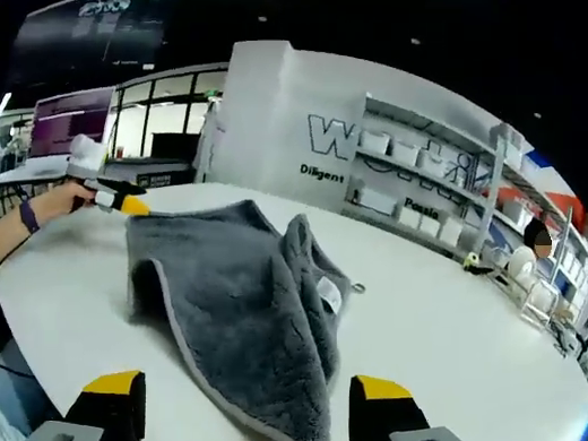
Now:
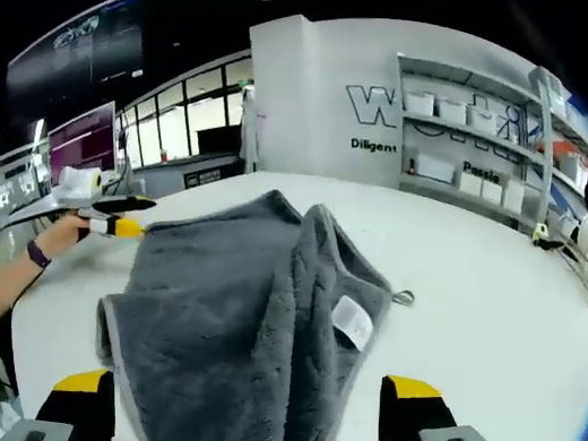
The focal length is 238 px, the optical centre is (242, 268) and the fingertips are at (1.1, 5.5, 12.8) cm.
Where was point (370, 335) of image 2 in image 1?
[340, 307]
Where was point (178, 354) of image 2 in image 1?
[210, 309]
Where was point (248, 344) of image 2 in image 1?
[266, 302]
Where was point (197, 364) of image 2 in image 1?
[229, 317]
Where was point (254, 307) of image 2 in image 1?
[260, 280]
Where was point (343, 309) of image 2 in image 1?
[323, 285]
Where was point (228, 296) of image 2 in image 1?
[240, 270]
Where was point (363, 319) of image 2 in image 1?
[337, 294]
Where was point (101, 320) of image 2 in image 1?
[133, 280]
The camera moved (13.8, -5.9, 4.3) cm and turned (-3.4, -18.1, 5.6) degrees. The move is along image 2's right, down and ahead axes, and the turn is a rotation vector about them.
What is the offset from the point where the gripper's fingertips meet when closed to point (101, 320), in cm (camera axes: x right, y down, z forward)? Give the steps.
Same point in image 1: (133, 280)
Lens distortion: too large to triangulate
Depth ≈ 26.8 cm
Right of the camera ≈ -18.6 cm
Down from the camera ≈ 6.9 cm
From the fingertips = (right, down, depth) - fingertips = (-18.6, 6.9, 26.8) - (1.1, 5.5, 12.8) = (-19.7, 1.4, 14.0) cm
Between the fingers? no
